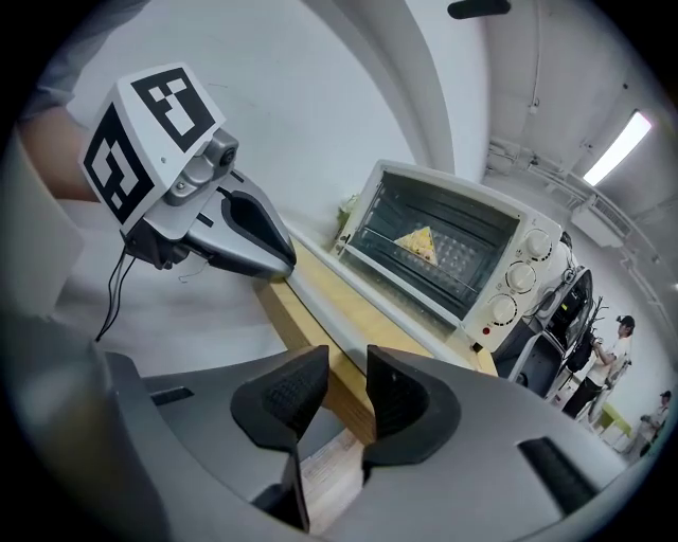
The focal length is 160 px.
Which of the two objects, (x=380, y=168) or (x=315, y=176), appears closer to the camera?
(x=380, y=168)

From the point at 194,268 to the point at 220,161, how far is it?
35.4 centimetres

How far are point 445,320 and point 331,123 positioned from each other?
0.588 meters

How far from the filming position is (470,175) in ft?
4.218

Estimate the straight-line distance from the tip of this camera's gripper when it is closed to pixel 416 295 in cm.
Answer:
23.3

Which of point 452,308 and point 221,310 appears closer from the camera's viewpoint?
point 452,308

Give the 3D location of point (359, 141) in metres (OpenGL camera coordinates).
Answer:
(0.059, 0.454, -0.478)

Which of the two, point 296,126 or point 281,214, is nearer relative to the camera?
point 296,126

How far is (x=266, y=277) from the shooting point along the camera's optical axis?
0.143m

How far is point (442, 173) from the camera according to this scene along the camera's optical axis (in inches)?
10.44

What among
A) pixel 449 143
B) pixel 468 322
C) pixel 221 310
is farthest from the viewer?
pixel 449 143

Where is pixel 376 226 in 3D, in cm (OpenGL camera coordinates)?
(9.5, 12.2, -44.0)

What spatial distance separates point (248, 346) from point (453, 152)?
1435mm

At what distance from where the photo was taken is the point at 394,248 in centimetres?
37.6

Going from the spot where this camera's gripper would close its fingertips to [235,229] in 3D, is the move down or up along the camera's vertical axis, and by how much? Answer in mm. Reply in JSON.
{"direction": "up", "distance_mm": 85}

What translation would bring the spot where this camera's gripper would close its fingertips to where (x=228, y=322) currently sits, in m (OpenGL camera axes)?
(-0.382, -0.128, -0.354)

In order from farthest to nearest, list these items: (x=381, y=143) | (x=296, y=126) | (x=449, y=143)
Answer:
(x=449, y=143) → (x=381, y=143) → (x=296, y=126)

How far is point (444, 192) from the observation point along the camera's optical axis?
0.287 metres

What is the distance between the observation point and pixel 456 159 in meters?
0.750

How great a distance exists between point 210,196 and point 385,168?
14.95 inches

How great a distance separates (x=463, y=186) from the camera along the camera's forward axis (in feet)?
0.792

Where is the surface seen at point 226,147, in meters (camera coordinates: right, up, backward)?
(-0.097, 0.101, -0.096)

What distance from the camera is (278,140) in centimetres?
32.4

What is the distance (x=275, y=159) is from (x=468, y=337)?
0.587 meters

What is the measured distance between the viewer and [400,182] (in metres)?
0.364

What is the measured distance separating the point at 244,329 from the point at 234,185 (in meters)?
0.569

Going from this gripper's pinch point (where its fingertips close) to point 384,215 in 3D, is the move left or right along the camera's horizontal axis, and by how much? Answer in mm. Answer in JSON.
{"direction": "right", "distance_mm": 124}
